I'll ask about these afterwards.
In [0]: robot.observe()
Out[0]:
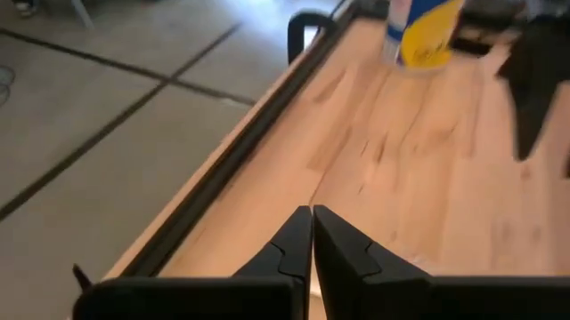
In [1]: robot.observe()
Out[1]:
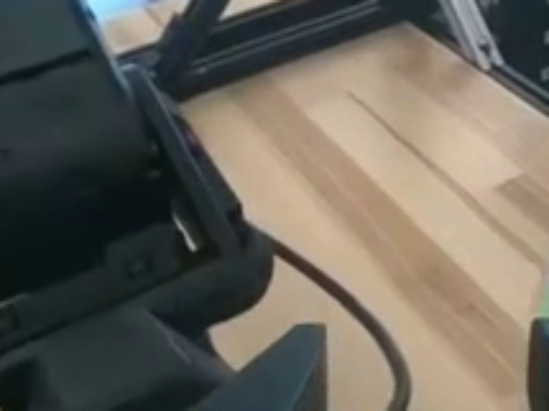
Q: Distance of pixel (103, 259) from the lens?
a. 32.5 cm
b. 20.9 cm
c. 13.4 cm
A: b.
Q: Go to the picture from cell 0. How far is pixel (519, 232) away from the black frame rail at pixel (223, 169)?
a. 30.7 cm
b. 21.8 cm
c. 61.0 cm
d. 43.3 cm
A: a.
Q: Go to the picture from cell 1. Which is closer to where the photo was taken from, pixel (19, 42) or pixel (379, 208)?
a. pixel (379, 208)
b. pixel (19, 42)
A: b.
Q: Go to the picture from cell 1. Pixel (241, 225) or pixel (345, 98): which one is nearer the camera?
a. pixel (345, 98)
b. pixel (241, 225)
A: b.
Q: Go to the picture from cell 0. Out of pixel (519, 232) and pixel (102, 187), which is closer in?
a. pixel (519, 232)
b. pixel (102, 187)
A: a.
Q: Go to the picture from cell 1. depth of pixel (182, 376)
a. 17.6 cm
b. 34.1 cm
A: a.
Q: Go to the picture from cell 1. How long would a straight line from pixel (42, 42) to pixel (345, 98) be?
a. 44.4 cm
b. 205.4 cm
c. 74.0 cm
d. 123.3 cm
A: a.
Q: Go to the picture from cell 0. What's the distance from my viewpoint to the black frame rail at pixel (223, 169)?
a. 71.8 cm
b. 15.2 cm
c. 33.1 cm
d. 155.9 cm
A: c.
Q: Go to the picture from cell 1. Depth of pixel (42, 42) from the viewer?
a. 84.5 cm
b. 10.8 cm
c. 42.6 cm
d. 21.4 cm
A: d.
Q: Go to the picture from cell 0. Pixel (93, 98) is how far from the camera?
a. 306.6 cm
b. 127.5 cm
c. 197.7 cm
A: c.
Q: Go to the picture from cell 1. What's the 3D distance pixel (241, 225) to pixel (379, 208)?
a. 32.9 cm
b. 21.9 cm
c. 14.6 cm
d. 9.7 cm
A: a.
